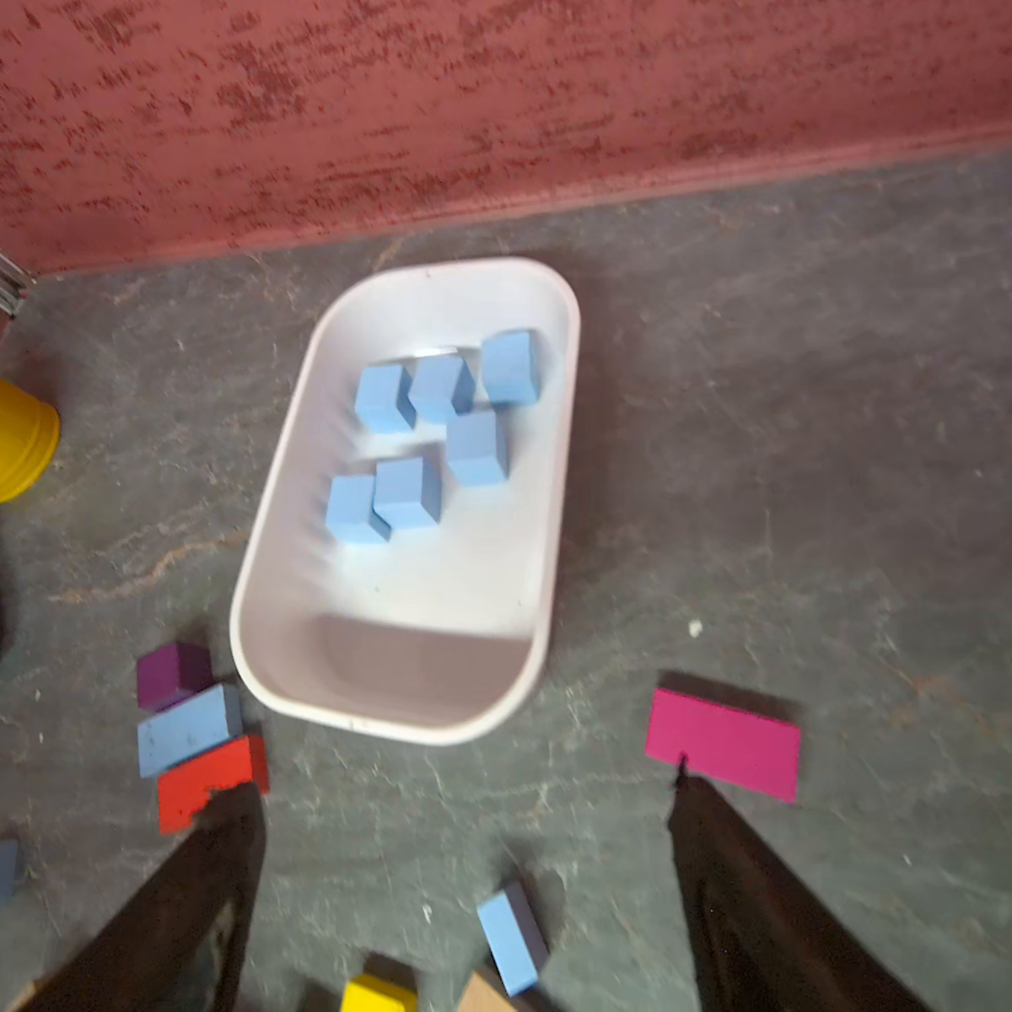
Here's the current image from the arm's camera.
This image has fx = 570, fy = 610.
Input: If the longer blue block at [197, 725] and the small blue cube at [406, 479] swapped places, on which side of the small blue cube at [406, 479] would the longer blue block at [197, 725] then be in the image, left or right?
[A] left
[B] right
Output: [B]
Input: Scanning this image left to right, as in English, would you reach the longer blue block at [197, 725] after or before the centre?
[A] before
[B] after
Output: [A]
